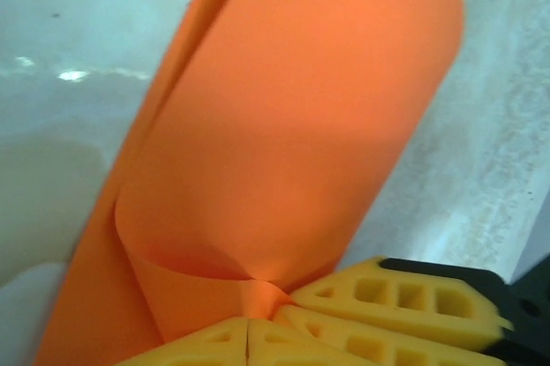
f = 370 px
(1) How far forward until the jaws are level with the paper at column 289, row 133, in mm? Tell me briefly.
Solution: 25 millimeters from the fingertips.
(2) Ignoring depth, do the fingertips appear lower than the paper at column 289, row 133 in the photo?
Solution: Yes.
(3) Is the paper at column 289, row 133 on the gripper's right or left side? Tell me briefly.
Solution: Right for the paper at column 289, row 133.
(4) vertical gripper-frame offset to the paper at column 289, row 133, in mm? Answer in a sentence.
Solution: Moving 46 millimeters up aligns it.
